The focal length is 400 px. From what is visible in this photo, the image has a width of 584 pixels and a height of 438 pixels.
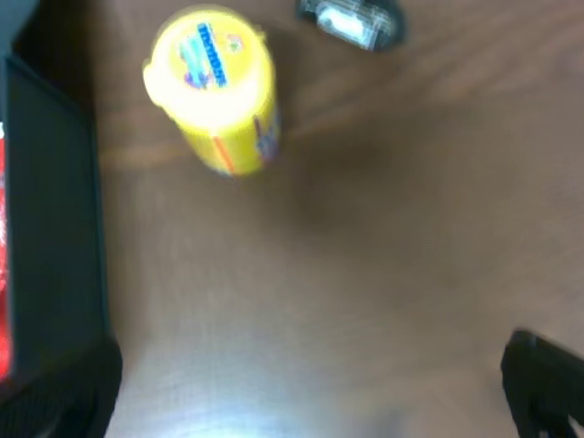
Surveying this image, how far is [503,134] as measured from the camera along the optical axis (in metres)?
0.264

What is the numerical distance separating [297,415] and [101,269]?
150 millimetres

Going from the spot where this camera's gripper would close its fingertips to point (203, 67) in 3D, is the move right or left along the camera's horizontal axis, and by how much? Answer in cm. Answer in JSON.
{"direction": "left", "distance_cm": 4.3}

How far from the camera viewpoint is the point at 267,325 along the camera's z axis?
0.799 feet

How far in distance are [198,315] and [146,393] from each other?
5.4 cm

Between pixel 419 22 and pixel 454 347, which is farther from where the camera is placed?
pixel 419 22

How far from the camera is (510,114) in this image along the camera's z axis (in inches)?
10.48

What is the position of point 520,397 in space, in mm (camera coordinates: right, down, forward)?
(51, 40, 86)

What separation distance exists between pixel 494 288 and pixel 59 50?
1.101ft

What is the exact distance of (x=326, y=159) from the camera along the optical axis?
26.2cm

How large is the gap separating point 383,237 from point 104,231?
17.9 cm

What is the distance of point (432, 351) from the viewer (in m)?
0.238

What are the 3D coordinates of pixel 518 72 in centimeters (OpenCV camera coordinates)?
(16.2, -10.5, 27.2)

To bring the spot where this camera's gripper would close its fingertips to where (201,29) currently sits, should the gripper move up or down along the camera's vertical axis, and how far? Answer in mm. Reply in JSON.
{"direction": "up", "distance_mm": 119}

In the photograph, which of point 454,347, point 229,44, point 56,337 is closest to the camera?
point 229,44

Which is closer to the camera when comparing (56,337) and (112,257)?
(56,337)

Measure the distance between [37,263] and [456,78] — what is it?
278 millimetres

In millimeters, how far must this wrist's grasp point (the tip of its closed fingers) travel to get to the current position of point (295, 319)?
151

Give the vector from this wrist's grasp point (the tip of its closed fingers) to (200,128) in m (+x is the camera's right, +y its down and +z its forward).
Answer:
(-0.046, -0.076, 0.090)

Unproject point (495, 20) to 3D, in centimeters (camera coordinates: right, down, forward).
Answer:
(15.0, -14.6, 28.0)

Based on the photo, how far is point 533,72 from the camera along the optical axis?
0.272 m

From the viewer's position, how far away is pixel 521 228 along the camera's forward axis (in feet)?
0.825

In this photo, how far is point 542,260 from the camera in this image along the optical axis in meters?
0.247

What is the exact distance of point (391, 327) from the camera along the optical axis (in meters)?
0.242

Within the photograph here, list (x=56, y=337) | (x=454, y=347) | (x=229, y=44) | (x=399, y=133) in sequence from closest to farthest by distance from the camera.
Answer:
(x=229, y=44) < (x=56, y=337) < (x=454, y=347) < (x=399, y=133)

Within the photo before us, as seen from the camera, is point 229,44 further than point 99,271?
No

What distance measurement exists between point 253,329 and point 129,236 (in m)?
0.098
